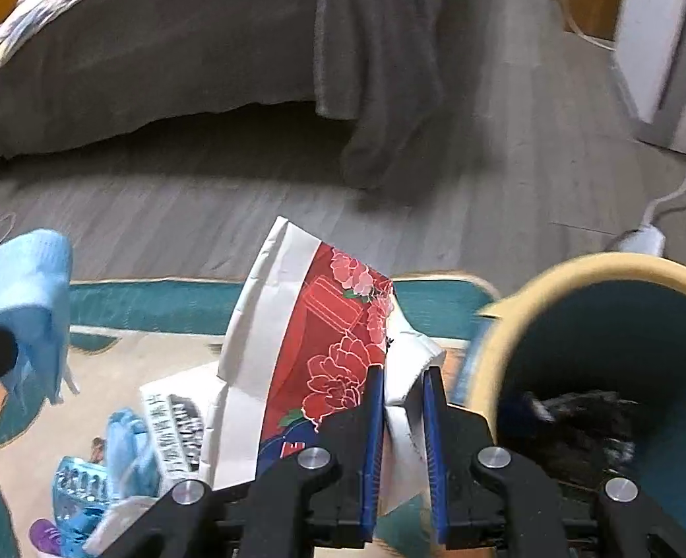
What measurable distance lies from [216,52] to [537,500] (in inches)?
30.34

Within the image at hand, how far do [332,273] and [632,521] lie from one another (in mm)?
110

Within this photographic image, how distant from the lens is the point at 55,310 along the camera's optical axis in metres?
0.120

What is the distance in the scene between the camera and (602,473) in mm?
315

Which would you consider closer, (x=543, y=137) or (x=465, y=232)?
(x=465, y=232)

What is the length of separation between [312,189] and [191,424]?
0.560 meters

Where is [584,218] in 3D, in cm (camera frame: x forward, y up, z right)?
(59.5, 10.6, 40.6)

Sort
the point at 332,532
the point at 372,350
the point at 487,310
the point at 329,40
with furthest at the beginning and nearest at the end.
the point at 329,40, the point at 487,310, the point at 372,350, the point at 332,532

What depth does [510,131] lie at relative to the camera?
0.752 metres

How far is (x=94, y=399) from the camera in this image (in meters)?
0.307

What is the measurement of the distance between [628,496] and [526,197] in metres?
0.671

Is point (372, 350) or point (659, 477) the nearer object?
point (372, 350)

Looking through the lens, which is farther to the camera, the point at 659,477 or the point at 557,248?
the point at 557,248

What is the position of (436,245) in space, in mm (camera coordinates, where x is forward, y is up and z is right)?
(618, 53, 145)

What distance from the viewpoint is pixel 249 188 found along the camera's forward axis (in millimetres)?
779

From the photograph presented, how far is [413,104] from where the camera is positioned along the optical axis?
2.289 ft

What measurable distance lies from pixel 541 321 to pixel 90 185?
1.121m

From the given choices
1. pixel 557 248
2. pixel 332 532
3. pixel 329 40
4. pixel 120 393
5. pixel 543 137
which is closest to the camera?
pixel 332 532

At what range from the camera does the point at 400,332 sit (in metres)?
0.128

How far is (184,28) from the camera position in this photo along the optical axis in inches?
23.85

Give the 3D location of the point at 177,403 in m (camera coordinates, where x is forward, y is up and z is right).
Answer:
(0.257, -0.085, -0.117)

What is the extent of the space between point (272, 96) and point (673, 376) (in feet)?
2.349

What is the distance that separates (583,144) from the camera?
2.300 feet
